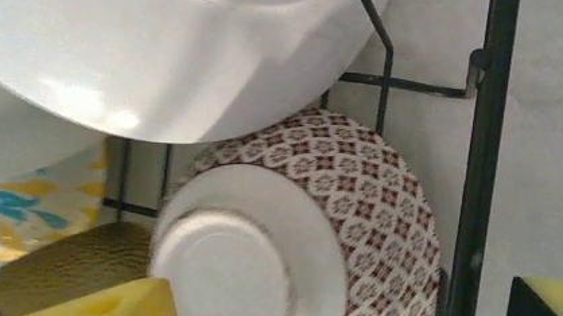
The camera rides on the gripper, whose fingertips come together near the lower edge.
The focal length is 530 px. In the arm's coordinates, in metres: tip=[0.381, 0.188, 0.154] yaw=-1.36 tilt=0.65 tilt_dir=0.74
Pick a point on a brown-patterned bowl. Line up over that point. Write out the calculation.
Brown-patterned bowl: at (367, 226)
Going straight down, the gripper lands at: (457, 216)
Gap right in the picture ~ -0.020 m
Gap up in the picture ~ 0.003 m
Picture right, in the arm's axes = (cos(yaw), sin(yaw)) = (cos(-1.36), sin(-1.36)) = (0.209, -0.978)
Picture up, in the arm's axes = (-sin(yaw), cos(yaw)) = (0.978, 0.209)
Move = gap right * picture right + gap up * picture up = -0.020 * (0.209, -0.978) + 0.003 * (0.978, 0.209) = (-0.001, 0.020) m
Goal = tip + move = (0.381, 0.188) + (-0.001, 0.020) = (0.380, 0.208) m
Distance to move = sqrt((-0.001)**2 + 0.020**2) = 0.02002 m
Lined up before the move (within 0.02 m)? 0.02002 >= 0.02, so no
